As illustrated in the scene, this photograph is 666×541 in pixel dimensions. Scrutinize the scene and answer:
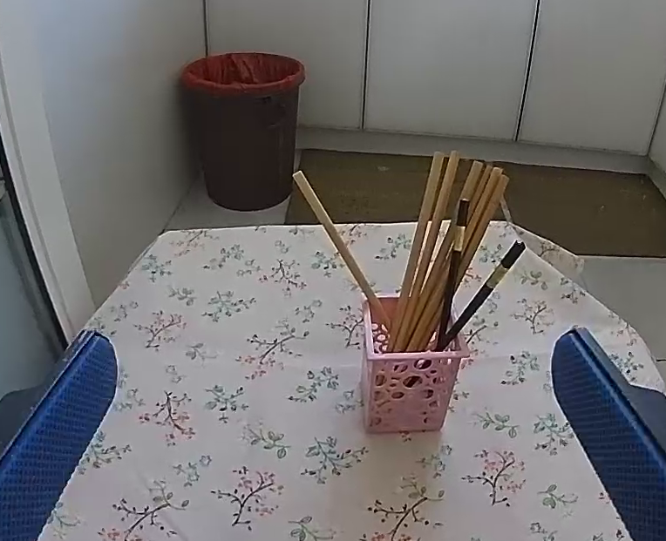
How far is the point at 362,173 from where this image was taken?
1326mm

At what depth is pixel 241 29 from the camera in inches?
46.90

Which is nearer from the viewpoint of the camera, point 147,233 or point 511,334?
point 511,334

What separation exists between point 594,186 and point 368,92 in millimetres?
655

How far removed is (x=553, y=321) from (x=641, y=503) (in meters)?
0.53

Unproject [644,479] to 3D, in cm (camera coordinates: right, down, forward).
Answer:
(5.1, 3.7, 7.4)

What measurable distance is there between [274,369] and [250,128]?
0.68 m

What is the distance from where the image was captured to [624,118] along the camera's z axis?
1242 millimetres

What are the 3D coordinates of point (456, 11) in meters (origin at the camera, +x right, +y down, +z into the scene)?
(0.289, -0.592, 1.117)

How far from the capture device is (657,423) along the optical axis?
0.257ft

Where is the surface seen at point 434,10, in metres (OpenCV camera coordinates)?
(0.237, -0.594, 1.122)

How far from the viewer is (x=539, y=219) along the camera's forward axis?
119.0cm

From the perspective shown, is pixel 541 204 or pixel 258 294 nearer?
pixel 258 294

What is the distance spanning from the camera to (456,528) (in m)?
0.38

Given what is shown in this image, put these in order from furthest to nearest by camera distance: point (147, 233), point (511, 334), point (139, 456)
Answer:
point (147, 233)
point (511, 334)
point (139, 456)

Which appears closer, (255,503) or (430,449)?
(255,503)

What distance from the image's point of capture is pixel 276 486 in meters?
0.41

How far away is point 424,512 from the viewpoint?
39.4 centimetres

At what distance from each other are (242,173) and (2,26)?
2.606 feet

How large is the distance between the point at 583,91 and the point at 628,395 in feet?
4.43

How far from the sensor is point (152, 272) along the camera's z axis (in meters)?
0.61

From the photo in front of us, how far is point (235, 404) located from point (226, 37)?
1.02 metres

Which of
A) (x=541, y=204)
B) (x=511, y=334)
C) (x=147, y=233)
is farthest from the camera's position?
(x=541, y=204)
